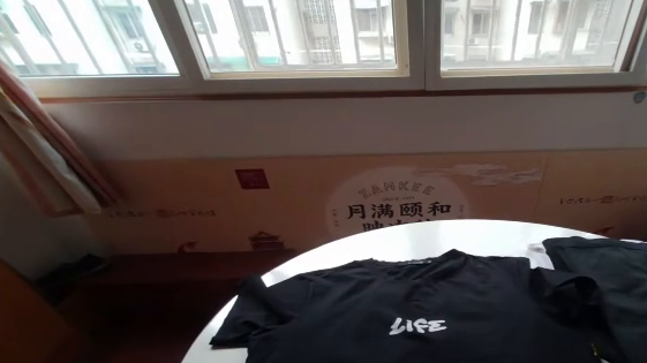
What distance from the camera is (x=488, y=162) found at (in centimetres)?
135.7

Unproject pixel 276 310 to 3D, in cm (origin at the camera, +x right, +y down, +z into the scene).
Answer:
(-7.1, 24.7, 52.9)

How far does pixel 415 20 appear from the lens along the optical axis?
1259 mm

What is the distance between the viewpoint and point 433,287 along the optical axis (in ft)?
1.70

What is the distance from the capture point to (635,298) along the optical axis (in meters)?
0.37

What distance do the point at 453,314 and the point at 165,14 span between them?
4.489 ft

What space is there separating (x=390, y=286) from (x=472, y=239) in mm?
245

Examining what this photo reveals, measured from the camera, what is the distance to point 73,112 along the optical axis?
5.192ft

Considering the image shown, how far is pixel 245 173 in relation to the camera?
62.20 inches

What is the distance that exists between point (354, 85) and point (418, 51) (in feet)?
0.81

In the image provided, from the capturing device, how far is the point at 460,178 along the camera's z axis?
55.56 inches

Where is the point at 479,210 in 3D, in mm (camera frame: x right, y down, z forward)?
(638, 147, 1448)

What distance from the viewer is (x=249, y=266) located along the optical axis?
181.0 cm

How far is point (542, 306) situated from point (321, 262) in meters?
0.39

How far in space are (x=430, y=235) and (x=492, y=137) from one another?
80.7 centimetres

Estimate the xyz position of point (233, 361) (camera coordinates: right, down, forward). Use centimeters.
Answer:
(-11.3, 29.0, 43.8)

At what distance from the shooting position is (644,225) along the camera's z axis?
1.34m

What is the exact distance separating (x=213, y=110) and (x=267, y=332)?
1.21 meters
